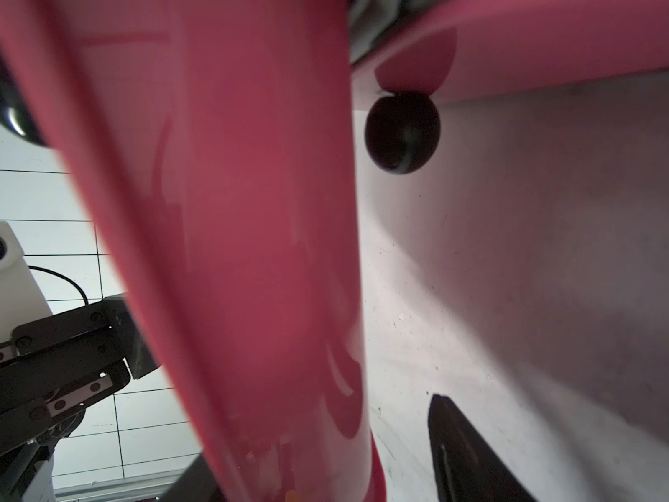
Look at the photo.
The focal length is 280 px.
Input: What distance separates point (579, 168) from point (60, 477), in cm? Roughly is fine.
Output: around 98 cm
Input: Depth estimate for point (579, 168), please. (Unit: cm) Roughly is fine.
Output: around 7 cm
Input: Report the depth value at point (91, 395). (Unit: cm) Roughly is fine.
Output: around 21 cm
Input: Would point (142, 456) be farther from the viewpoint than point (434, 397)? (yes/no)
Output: yes
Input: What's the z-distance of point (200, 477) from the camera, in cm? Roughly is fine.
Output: around 6 cm
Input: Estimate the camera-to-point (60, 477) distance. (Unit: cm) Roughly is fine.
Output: around 63 cm
